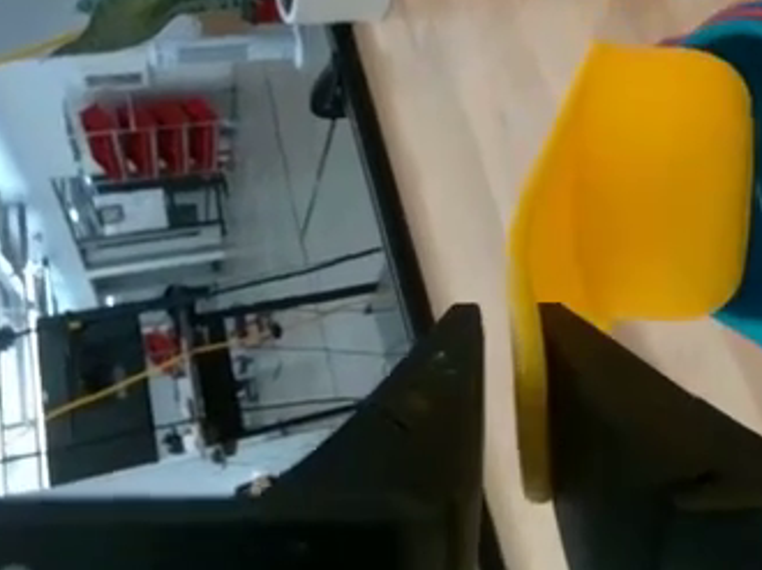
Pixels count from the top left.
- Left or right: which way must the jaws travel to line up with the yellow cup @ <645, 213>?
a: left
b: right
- b
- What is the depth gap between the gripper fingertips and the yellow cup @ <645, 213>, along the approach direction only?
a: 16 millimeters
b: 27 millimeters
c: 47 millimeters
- c
